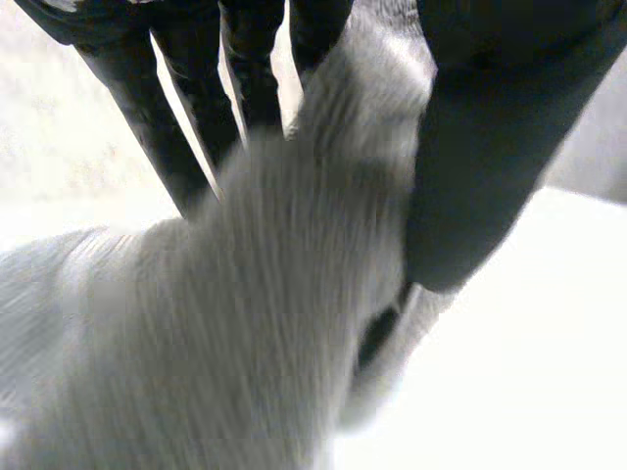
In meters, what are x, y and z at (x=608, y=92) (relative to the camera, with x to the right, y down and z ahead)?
(0.760, -0.377, 0.984)

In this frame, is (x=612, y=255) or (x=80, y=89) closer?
(x=612, y=255)

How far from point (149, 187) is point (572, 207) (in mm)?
748

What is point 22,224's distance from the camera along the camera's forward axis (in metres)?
0.56

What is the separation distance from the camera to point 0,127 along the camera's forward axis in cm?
60.8

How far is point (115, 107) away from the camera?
2.133ft

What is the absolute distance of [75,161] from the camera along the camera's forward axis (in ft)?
2.15

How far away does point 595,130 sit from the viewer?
3.324 feet

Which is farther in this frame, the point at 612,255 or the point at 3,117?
the point at 3,117

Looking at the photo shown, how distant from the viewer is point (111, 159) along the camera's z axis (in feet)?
2.21

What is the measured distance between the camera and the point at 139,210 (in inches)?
25.33

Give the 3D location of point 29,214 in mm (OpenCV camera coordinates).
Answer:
(-452, -37, 605)

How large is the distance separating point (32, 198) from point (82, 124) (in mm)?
154

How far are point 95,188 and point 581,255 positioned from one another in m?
0.75

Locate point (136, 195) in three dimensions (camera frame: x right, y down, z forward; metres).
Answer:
(-0.326, -0.079, 0.703)

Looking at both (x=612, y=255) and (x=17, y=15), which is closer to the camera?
(x=612, y=255)

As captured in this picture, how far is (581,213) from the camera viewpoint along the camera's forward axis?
1.997ft

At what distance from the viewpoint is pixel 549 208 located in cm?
64.2

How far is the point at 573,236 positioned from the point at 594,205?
0.765ft

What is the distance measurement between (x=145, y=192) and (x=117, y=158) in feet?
0.25

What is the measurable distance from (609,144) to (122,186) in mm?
1225
